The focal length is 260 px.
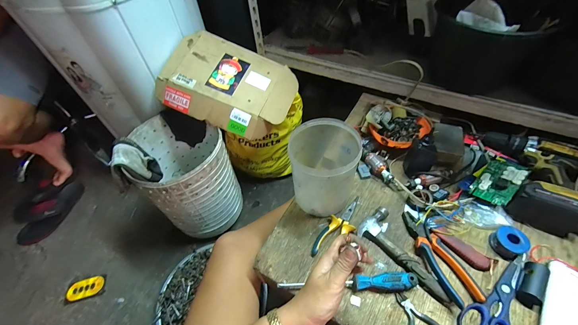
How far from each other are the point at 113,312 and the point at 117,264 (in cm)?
15.5

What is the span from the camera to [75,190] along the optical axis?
105.0 centimetres

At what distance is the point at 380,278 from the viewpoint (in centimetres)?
47.0

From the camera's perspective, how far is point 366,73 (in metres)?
0.767

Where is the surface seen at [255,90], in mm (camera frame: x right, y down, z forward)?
(-92, -196, 705)

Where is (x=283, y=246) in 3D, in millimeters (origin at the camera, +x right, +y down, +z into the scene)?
(-12, 179, 547)

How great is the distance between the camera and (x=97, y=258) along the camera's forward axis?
869 mm

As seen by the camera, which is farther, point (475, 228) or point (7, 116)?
point (7, 116)

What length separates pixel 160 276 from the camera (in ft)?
2.747

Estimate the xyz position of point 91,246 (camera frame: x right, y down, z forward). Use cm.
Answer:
(-68.7, 29.3, 89.8)

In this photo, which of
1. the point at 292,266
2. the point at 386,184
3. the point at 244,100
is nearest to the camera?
the point at 292,266

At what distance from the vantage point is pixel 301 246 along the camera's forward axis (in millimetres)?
540

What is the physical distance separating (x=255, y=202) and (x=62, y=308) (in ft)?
2.166

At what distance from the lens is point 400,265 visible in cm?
49.3

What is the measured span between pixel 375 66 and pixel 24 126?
1012mm

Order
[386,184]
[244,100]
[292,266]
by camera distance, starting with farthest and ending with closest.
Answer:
[244,100]
[386,184]
[292,266]

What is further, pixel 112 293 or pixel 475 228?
pixel 112 293

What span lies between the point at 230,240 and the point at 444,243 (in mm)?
450

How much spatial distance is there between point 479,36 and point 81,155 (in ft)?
4.796

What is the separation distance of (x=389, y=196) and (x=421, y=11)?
1.673ft

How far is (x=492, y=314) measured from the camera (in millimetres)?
434

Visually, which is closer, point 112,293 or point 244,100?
point 244,100

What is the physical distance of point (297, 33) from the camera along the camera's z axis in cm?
86.7
